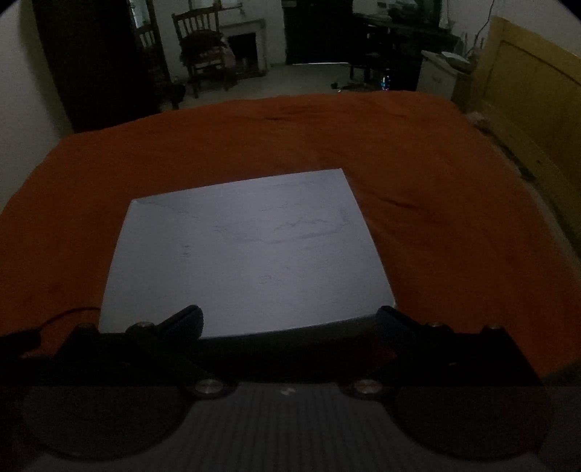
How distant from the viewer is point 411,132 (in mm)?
389

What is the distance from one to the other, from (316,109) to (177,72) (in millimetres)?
2649

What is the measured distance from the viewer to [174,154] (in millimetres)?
381

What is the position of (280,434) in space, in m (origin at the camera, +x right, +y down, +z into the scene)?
(-0.003, 0.036, 0.044)

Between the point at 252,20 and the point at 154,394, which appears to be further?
the point at 252,20

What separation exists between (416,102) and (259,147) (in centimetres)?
37.2

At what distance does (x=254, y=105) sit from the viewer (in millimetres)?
486

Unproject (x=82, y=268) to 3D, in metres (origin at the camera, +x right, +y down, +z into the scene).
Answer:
(-0.250, 0.023, 0.245)

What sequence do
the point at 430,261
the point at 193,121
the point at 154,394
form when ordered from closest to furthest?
1. the point at 154,394
2. the point at 430,261
3. the point at 193,121

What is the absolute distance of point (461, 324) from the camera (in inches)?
7.16

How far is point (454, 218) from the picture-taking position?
0.840ft

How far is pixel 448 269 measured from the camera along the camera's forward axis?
0.215m

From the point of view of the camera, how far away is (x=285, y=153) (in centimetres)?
35.4

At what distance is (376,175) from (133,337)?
307 millimetres

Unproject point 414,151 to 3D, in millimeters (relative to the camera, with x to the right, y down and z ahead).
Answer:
(173, -142, 348)

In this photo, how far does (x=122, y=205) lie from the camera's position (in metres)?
0.310

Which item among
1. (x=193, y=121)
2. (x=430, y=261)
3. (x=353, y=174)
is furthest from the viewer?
(x=193, y=121)

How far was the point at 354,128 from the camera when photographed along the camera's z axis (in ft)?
1.302

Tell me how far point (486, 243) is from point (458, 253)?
0.146ft

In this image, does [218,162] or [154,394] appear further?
[218,162]

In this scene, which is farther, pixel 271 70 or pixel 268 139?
pixel 271 70

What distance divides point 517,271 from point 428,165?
188 mm

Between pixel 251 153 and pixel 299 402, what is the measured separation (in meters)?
0.355
